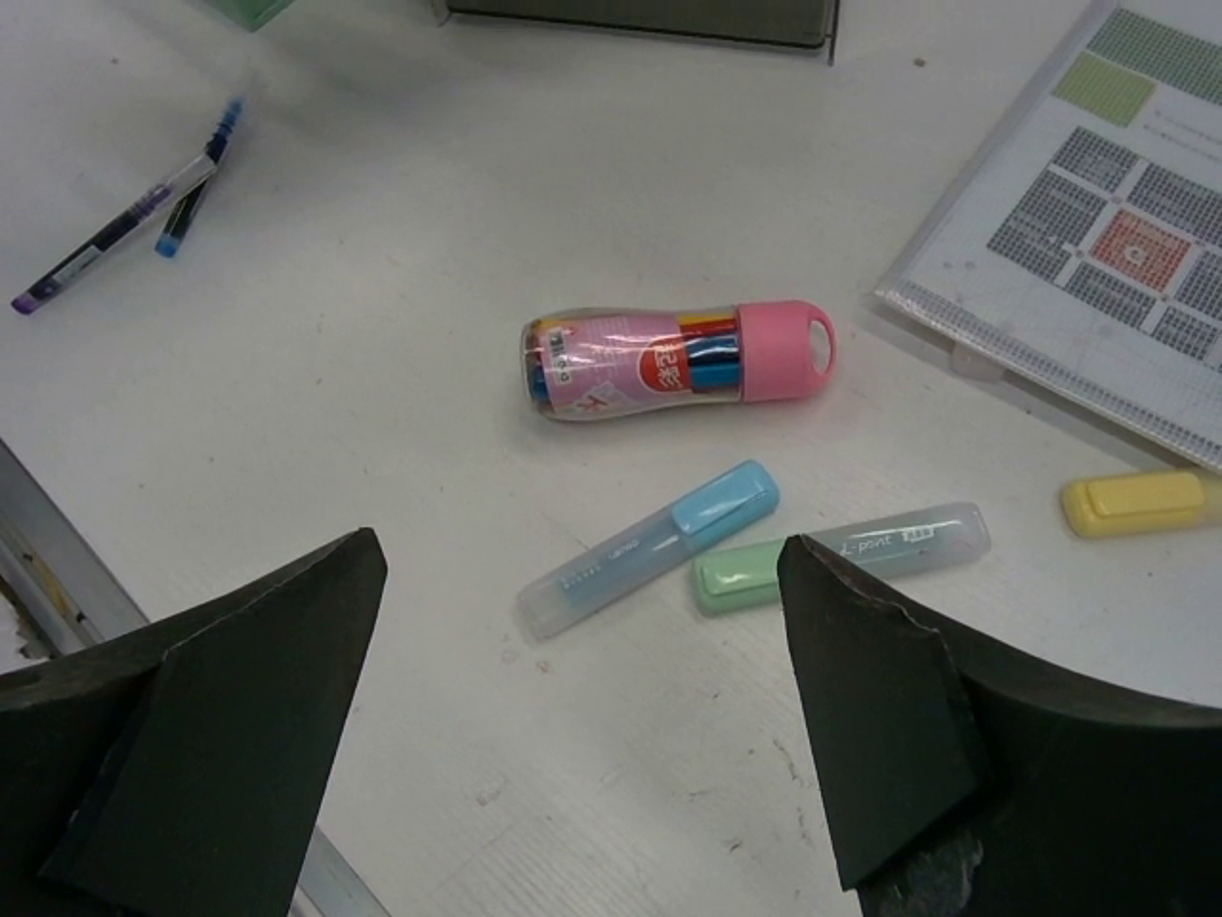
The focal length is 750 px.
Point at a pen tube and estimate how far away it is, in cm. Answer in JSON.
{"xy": [745, 495], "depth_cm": 31.0}
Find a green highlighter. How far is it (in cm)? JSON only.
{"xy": [944, 535], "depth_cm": 29.5}
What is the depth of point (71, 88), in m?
0.511
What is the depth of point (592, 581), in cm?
31.0
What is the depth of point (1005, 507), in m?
0.306
